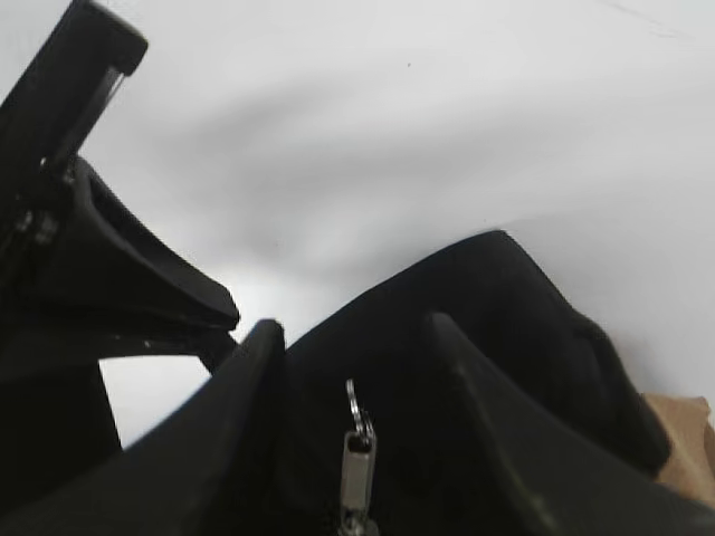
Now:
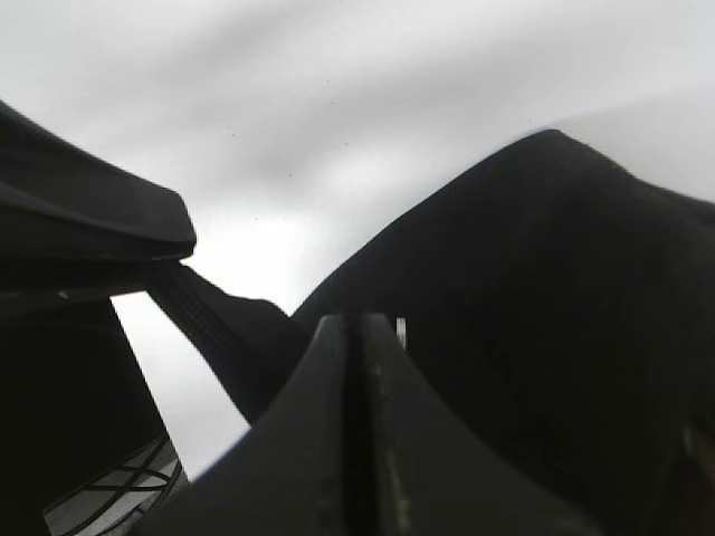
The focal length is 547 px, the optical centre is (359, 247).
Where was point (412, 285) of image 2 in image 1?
[373, 351]
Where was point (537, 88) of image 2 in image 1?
[490, 195]
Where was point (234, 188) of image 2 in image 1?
[223, 249]
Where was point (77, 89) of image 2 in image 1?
[94, 150]
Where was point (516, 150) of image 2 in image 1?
[470, 243]
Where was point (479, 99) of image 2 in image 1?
[442, 198]
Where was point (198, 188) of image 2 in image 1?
[190, 246]
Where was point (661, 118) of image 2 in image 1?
[589, 231]
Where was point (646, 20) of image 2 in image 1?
[580, 152]
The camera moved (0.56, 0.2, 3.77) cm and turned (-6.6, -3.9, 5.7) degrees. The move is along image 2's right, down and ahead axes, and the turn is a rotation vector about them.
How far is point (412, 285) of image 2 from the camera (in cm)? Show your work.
Same point in image 1: (373, 351)
Lens distortion: small
Without the rotation = (373, 351) rotated by (6.6, 3.9, -5.7) degrees = (417, 284)
Shift in x = 417 - 412 = 5 px, too small to triangulate
Depth: about 25.3 cm
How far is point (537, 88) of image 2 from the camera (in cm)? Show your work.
Same point in image 1: (490, 195)
Lens distortion: small
Without the rotation = (490, 195) rotated by (6.6, 3.9, -5.7) degrees = (524, 114)
Shift in y = 114 - 88 = 26 px
Pixels from centre = 114 - 247 = -133 px
Depth = (focal length * move down - pixels from centre * move ahead) / shift = (547 * 0.2 - (-133) * 3.77) / 26 = (109.4 - (-501.41)) / 26 = 610.81 / 26 = 23.5 cm
